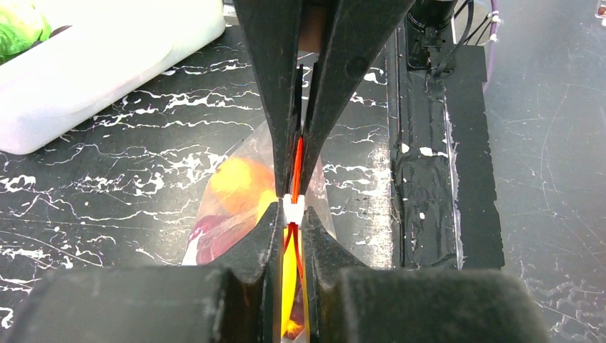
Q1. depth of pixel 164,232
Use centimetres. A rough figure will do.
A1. 40 centimeters

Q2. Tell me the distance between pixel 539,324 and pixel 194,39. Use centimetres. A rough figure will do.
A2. 51 centimeters

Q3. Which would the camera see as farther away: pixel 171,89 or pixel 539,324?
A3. pixel 171,89

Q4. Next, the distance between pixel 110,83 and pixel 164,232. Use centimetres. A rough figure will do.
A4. 22 centimeters

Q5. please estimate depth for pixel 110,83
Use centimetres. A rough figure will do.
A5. 42 centimeters

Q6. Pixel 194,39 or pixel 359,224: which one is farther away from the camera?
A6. pixel 194,39

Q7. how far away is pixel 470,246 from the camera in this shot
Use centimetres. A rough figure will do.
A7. 38 centimeters

